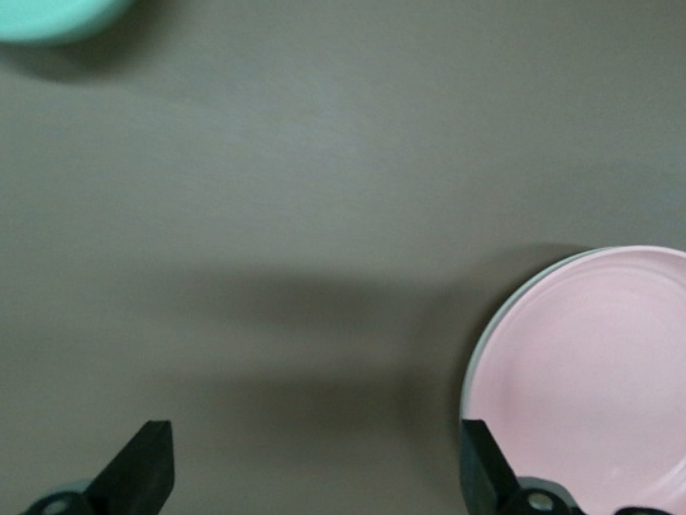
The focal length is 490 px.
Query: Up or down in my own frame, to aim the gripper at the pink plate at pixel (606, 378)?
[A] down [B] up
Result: A
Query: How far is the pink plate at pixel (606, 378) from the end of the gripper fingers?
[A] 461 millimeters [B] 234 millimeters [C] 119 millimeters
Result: B
